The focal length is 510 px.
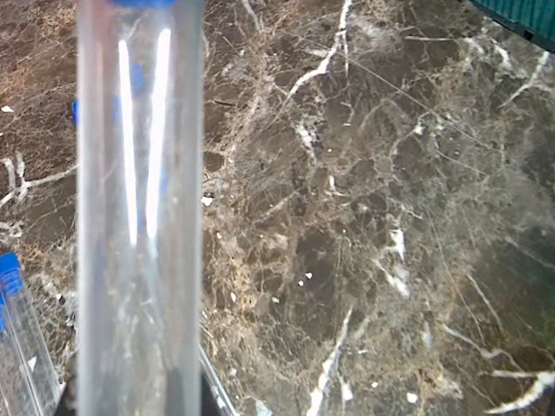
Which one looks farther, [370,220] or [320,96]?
[320,96]

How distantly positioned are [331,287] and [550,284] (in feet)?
0.516

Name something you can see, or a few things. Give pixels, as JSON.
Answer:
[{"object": "clear test tube", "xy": [137, 215]}]

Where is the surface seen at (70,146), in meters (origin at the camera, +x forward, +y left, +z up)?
(0.342, 0.146, 0.039)

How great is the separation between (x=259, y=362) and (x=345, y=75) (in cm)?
23.2

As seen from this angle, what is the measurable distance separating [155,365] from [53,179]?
0.983 feet

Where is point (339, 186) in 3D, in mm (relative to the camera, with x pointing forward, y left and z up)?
(408, -41, 17)

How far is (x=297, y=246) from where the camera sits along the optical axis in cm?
37.8

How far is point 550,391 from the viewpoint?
15.82 inches

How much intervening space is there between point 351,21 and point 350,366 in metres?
0.274

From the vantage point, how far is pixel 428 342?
0.385 metres

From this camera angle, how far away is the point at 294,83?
43.2 cm

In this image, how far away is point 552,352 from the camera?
0.414 meters

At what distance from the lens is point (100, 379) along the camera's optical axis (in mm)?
64

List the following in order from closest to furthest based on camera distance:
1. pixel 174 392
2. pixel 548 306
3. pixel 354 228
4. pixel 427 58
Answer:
pixel 174 392, pixel 354 228, pixel 548 306, pixel 427 58

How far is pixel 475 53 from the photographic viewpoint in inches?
20.07

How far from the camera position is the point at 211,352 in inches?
13.03

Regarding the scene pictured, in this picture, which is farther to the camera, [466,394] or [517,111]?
[517,111]
